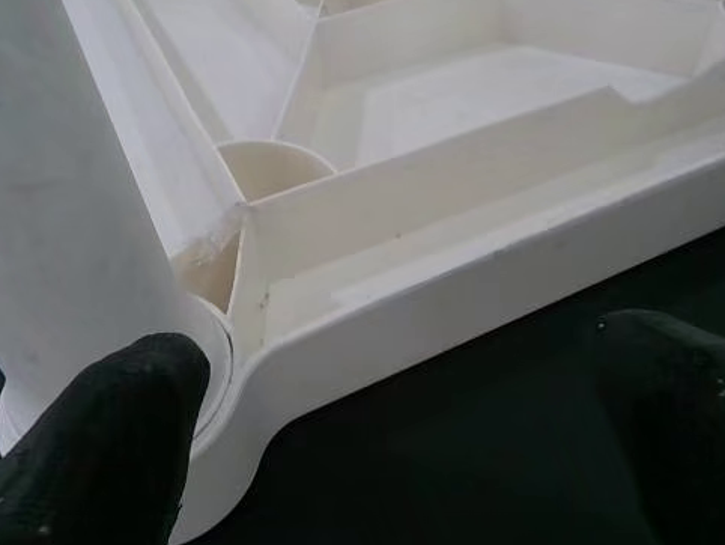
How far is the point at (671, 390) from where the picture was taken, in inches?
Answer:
3.1 in
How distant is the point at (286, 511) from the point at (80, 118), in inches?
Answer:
4.0 in
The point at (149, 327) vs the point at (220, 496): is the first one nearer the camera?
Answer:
yes
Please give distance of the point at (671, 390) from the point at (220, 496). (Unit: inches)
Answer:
3.9 in
